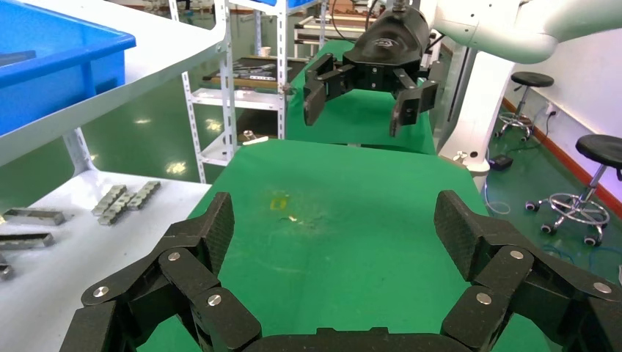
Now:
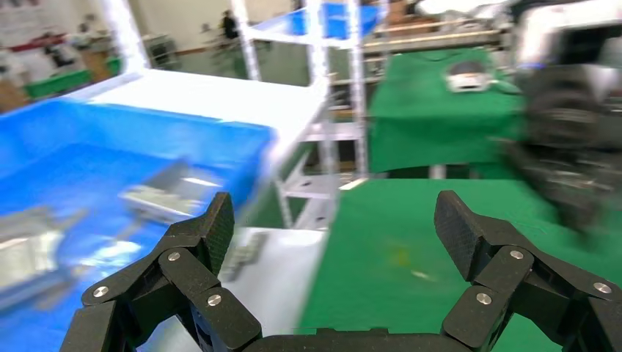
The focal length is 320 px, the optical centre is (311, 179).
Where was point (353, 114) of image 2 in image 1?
[277, 86]
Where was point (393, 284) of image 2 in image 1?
[266, 219]
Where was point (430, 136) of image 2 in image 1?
[349, 113]
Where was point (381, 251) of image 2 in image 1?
[263, 193]
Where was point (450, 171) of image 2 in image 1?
hidden
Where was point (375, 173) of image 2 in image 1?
hidden
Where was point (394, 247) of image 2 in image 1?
[276, 190]
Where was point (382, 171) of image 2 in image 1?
hidden
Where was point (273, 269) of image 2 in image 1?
[161, 214]
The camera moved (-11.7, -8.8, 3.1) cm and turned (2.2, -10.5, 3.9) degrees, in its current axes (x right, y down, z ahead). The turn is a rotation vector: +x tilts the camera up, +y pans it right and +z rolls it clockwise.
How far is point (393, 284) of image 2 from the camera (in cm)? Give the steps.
Same point in image 1: (266, 219)
Lens distortion: small
Without the rotation = (266, 219) rotated by (-2.2, 10.5, -3.9) degrees = (328, 232)
Parallax in x = 328 - 393 = -65 px
Pixels from centre = 328 - 311 = 17 px
Depth = (focal length * move right - pixels from centre * move ahead) / parallax = (320 * (-11.7) - 17 * 3.1) / (-65) = (-3744 - 52.7) / (-65) = -3796.7 / (-65) = 58.4 cm
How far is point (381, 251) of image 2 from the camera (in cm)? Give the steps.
Same point in image 1: (263, 193)
Lens distortion: small
Without the rotation = (263, 193) rotated by (-2.2, 10.5, -3.9) degrees = (323, 206)
Parallax in x = 323 - 381 = -58 px
Pixels from centre = 323 - 311 = 12 px
Depth = (focal length * move right - pixels from centre * move ahead) / parallax = (320 * (-11.7) - 12 * 3.1) / (-58) = (-3744 - 37.2) / (-58) = -3781.2 / (-58) = 65.2 cm
